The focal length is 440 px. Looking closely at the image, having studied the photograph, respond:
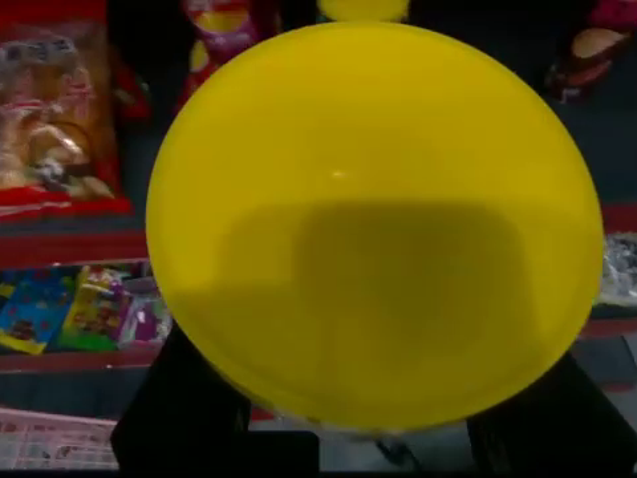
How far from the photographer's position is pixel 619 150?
50.4 centimetres

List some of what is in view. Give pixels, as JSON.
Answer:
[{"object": "yellow lid", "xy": [370, 211]}]

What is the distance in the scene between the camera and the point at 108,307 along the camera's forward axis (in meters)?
0.827

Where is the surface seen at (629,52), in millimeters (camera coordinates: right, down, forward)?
(422, -252, 581)

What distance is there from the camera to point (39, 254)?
0.470 metres

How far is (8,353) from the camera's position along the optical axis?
31.15 inches

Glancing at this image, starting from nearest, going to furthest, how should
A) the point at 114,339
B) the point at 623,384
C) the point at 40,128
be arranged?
the point at 40,128
the point at 114,339
the point at 623,384

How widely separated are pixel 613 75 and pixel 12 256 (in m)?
0.770

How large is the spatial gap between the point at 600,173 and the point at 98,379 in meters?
1.179

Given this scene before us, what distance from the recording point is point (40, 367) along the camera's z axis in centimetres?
79.7

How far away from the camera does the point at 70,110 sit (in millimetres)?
452

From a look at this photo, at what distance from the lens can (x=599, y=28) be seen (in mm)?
476

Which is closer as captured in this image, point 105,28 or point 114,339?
point 105,28

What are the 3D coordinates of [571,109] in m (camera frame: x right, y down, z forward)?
(0.318, -0.162, 0.538)

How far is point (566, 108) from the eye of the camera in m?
0.538

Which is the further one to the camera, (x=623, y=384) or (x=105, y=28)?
(x=623, y=384)

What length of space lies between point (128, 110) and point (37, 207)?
16.9 centimetres

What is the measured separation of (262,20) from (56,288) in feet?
2.207
